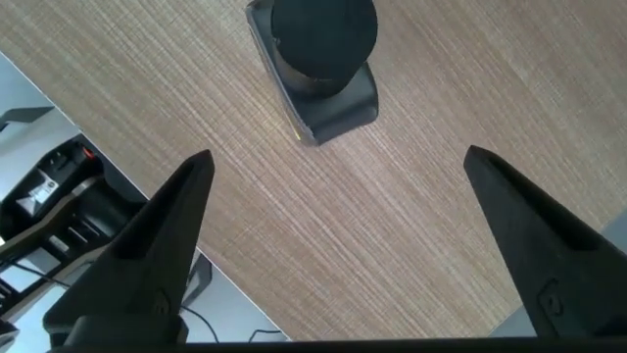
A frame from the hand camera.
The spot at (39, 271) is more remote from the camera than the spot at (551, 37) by 0.437 metres.
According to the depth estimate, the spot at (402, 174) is 0.227 metres from the camera.
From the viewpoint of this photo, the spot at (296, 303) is 0.234 metres away.
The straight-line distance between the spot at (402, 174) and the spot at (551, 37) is 0.141 metres.
